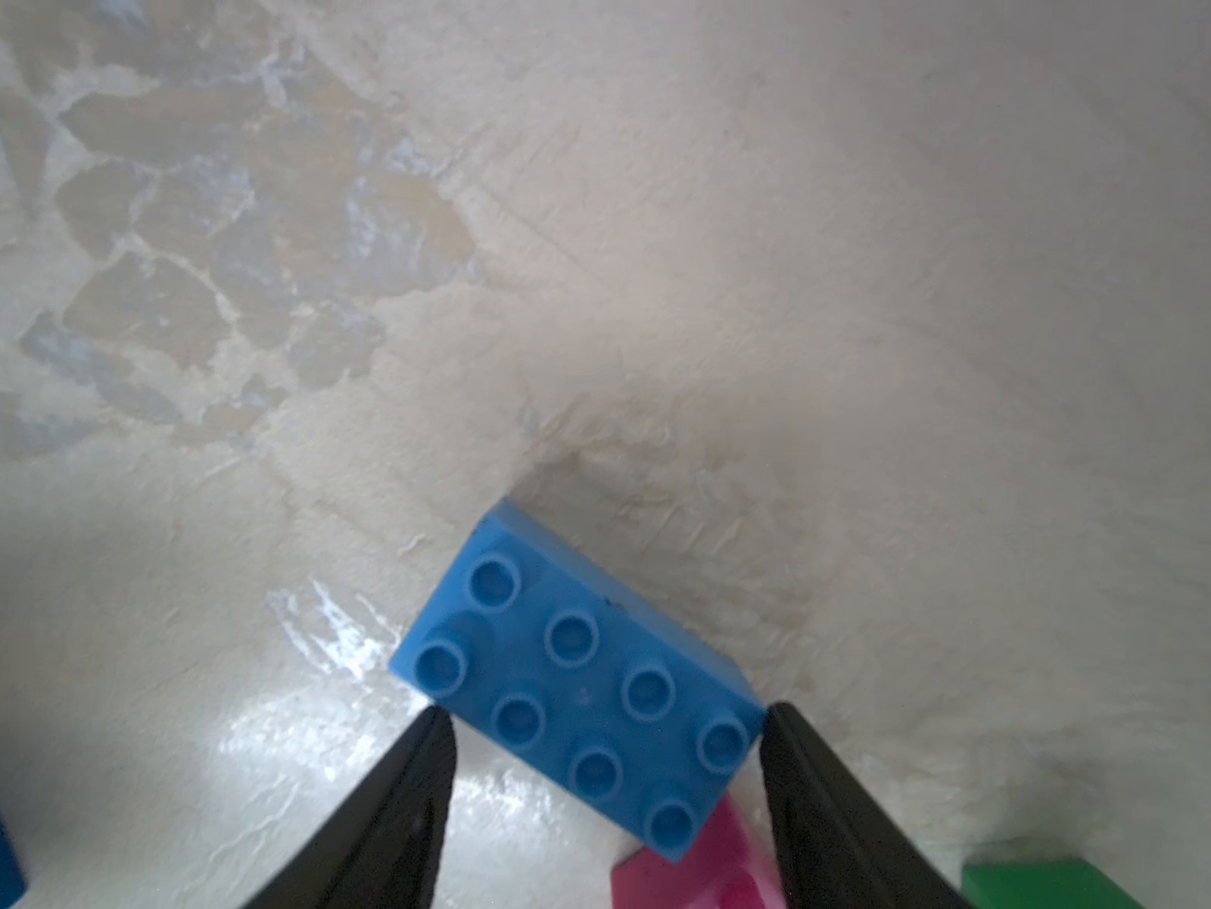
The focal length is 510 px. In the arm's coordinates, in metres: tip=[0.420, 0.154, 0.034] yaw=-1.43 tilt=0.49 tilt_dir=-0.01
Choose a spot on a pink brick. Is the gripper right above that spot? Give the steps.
Pink brick: at (700, 881)
Going straight down, the gripper lands at: (611, 742)
Gap right in the image ≈ 0.017 m
Gap up in the image ≈ -0.027 m
Image right, in the arm's axes = (cos(yaw), sin(yaw)) = (cos(-1.43), sin(-1.43)) = (0.140, -0.990)
Image up, in the arm's axes = (-sin(yaw), cos(yaw)) = (0.990, 0.140)
Move = gap right * image right + gap up * image up = 0.017 * (0.140, -0.990) + (-0.027) * (0.990, 0.140) = (-0.024, -0.021) m
Goal = tip + move = (0.420, 0.154) + (-0.024, -0.021) = (0.396, 0.133) m
Length of the move = sqrt((-0.024)^2 + (-0.021)^2) = 0.032 m
Lined up (within 0.02 m)? 0.032 >= 0.02, so no
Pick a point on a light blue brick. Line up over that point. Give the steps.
Light blue brick: at (580, 691)
Going straight down, the gripper lands at: (611, 742)
Gap right in the image ≈ -0.007 m
Gap up in the image ≈ 0.011 m
Image right, in the arm's axes = (cos(yaw), sin(yaw)) = (cos(-1.43), sin(-1.43)) = (0.140, -0.990)
Image up, in the arm's axes = (-sin(yaw), cos(yaw)) = (0.990, 0.140)
Move = gap right * image right + gap up * image up = -0.007 * (0.140, -0.990) + 0.011 * (0.990, 0.140) = (0.010, 0.008) m
Goal = tip + move = (0.420, 0.154) + (0.010, 0.008) = (0.430, 0.162) m
Length of the move = sqrt(0.010^2 + 0.008^2) = 0.013 m
Lined up before the move (within 0.02 m)? 0.013 < 0.02, so yes
